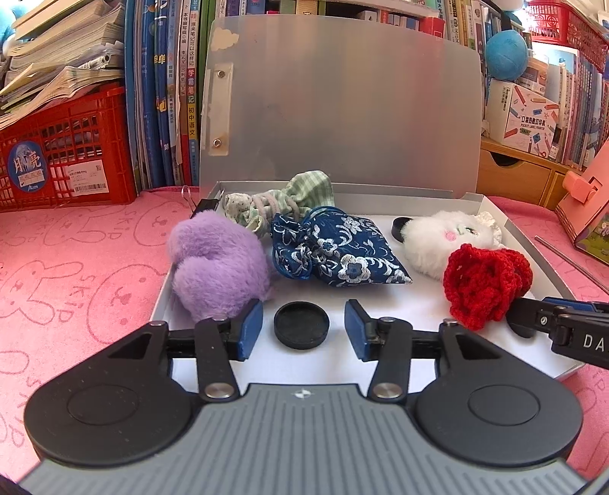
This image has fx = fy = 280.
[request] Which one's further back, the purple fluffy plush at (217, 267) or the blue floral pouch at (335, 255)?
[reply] The blue floral pouch
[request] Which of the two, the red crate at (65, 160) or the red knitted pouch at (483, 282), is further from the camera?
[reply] The red crate
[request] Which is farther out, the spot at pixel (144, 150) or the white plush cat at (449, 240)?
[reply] The spot at pixel (144, 150)
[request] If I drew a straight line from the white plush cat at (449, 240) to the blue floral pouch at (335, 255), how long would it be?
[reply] 0.090 metres
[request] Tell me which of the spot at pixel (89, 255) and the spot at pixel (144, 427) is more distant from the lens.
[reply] The spot at pixel (89, 255)
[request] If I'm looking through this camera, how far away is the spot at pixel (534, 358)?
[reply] 0.145 metres
